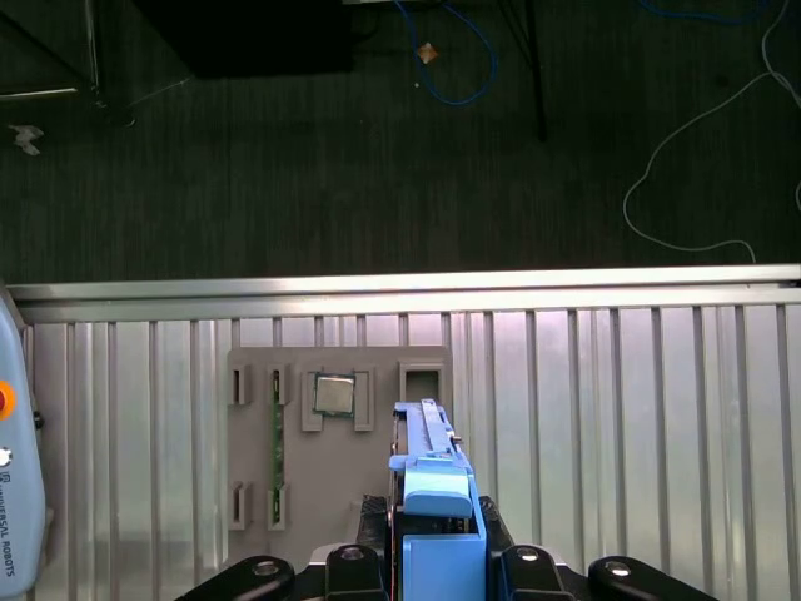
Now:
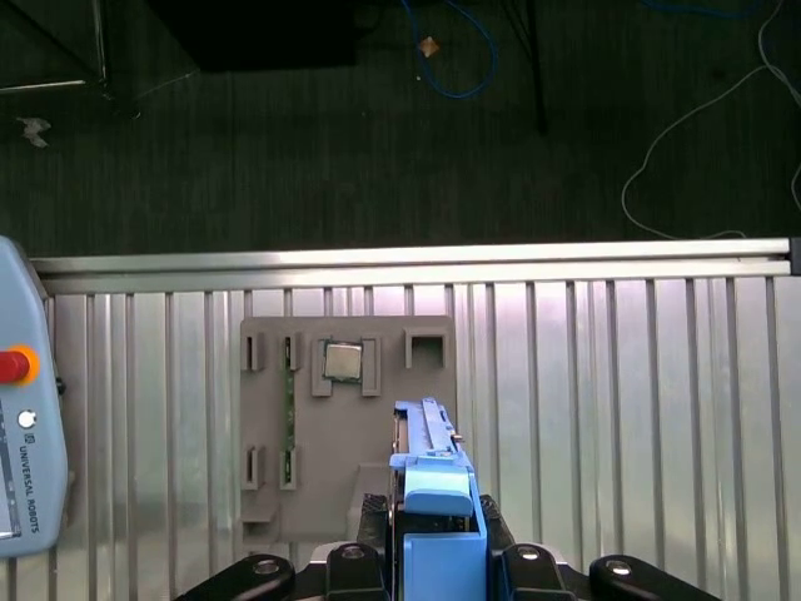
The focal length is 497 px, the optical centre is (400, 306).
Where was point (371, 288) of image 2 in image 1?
[363, 317]
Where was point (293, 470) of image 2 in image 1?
[282, 509]
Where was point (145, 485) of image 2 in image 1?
[128, 521]
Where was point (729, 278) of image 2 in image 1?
[738, 306]
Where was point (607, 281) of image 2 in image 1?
[611, 309]
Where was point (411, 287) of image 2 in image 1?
[406, 316]
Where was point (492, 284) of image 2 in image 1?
[491, 313]
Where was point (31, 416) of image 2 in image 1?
[7, 453]
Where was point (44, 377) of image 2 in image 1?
[20, 411]
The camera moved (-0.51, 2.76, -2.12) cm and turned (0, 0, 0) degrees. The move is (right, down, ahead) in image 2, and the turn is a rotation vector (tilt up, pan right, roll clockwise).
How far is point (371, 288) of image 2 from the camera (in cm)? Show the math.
Match in image 1: (363, 317)
Lens distortion: small
With the camera's turn undone = (363, 317) rotated by (0, 0, 0) degrees = (363, 317)
Disparity in y = 317 - 288 = 29 px
Pixels from centre = 317 - 306 = 11 px
Depth = (focal length × move down - pixels from centre × move ahead) / disparity = (497 × 2.76 - 11 × (-2.12)) / 29 = (1371.72 - (-23.32)) / 29 = 1395.04 / 29 = 48.1 cm
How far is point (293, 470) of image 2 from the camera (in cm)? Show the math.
Match in image 1: (282, 509)
Lens distortion: small
With the camera's turn undone = (282, 509) rotated by (0, 0, 0) degrees = (282, 509)
Disparity in y = 509 - 470 = 39 px
Pixels from centre = 509 - 306 = 203 px
Depth = (focal length × move down - pixels from centre × move ahead) / disparity = (497 × 2.76 - 203 × (-2.12)) / 39 = (1371.72 - (-430.36)) / 39 = 1802.08 / 39 = 46.2 cm
